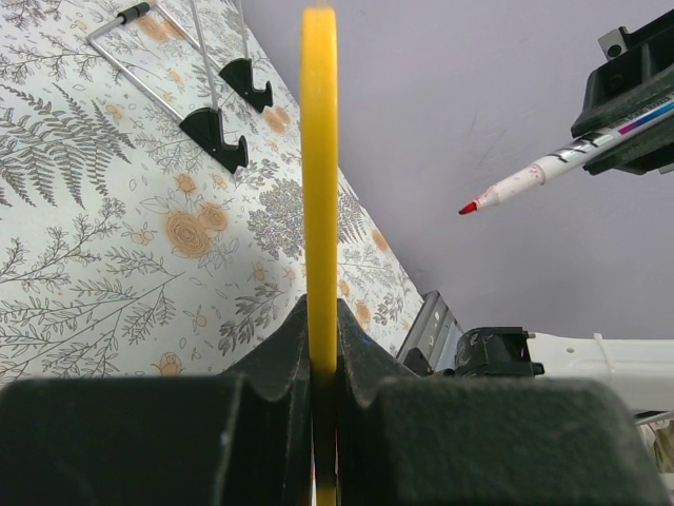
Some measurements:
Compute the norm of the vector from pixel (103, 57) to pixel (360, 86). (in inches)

approx 15.7 inches

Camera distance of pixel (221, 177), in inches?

I'd say 16.5 inches.

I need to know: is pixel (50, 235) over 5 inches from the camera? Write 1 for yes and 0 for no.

1

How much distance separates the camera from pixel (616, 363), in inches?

14.5 inches.

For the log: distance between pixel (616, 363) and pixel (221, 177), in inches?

Looks like 16.2 inches.

